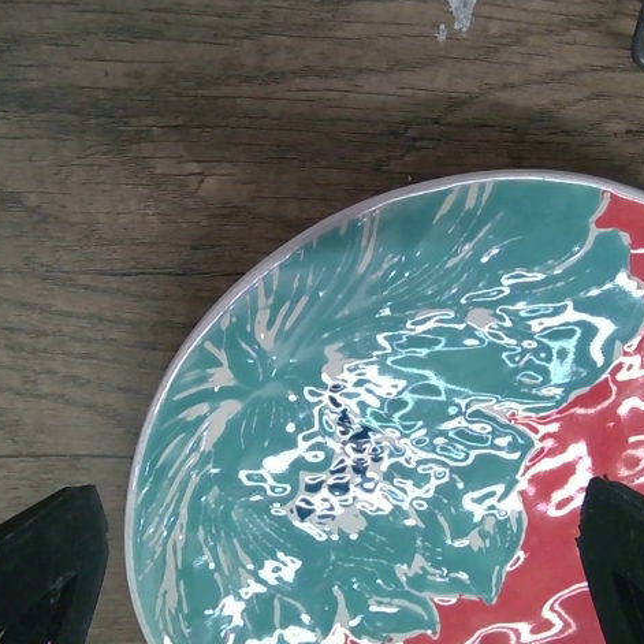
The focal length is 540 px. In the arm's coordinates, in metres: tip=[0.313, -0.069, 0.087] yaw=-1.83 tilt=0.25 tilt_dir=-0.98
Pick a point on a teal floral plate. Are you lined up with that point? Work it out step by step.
Teal floral plate: at (380, 428)
Going straight down, the gripper lands at: (304, 388)
Error right in the image: about 0.024 m
Error up in the image: about -0.016 m
Image right, in the arm's axes = (cos(yaw), sin(yaw)) = (cos(-1.83), sin(-1.83)) = (-0.256, -0.967)
Image up, in the arm's axes = (-sin(yaw), cos(yaw)) = (0.967, -0.256)
Move = error right * image right + error up * image up = 0.024 * (-0.256, -0.967) + (-0.016) * (0.967, -0.256) = (-0.022, -0.019) m
Target = tip + move = (0.313, -0.069) + (-0.022, -0.019) = (0.291, -0.088) m
Length of the move = sqrt((-0.022)^2 + (-0.019)^2) = 0.029 m
Lined up (within 0.02 m)? 0.029 >= 0.02, so no
